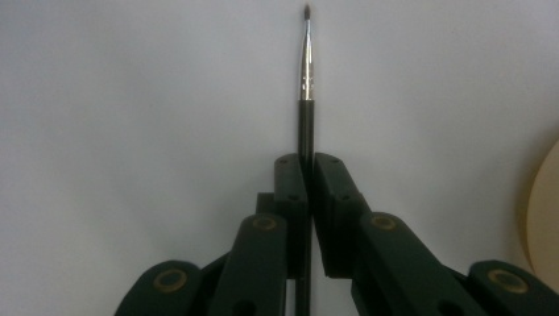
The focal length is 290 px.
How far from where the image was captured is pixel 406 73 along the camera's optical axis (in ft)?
0.372

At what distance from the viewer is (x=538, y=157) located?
11.4cm

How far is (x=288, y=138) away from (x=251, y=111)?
0.018 m

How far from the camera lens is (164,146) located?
11.4 centimetres

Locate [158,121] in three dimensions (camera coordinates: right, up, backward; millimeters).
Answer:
(-48, 14, -113)

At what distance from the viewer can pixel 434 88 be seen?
113 mm

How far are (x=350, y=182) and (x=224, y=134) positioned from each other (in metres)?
0.056

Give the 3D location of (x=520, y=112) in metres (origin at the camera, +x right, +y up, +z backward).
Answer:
(0.096, 0.018, -0.113)

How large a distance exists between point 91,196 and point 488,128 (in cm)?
16.1

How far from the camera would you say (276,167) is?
8.9 centimetres

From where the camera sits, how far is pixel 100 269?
0.114 metres

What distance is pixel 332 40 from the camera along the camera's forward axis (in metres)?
0.113

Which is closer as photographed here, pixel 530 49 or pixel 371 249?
pixel 371 249

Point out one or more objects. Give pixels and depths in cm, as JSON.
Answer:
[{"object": "thin brush", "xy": [306, 73], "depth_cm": 11.2}]

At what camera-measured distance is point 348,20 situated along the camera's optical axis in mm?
113

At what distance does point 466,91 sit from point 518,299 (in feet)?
0.289
